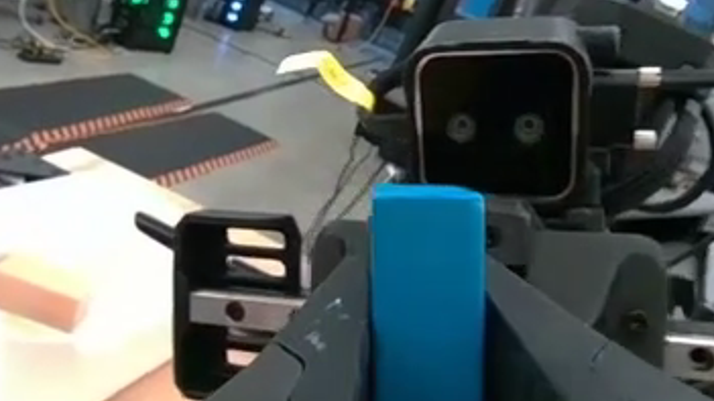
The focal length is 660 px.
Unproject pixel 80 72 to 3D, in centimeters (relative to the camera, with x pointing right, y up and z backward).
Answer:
(-143.9, 66.7, -337.8)

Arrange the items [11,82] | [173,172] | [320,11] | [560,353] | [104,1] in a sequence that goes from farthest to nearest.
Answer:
[320,11]
[104,1]
[11,82]
[173,172]
[560,353]

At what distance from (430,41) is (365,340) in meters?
0.121

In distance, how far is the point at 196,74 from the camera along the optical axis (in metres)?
4.157

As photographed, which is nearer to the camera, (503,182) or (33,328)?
(503,182)

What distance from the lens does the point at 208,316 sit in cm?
19.0

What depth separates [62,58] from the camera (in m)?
3.482

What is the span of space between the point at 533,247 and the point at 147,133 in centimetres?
300.7

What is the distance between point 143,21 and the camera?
4082 mm

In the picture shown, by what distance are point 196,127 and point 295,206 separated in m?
0.784

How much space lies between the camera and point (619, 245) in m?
0.148

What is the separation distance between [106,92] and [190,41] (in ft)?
5.780

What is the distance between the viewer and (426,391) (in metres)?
0.081

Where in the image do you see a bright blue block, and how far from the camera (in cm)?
(428,359), 8.2 cm

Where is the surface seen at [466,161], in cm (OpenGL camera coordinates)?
(3.1, 1.1, -18.7)

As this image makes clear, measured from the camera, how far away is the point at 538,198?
187 millimetres

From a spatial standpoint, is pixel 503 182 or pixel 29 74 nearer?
pixel 503 182

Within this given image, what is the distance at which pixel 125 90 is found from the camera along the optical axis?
3.384m
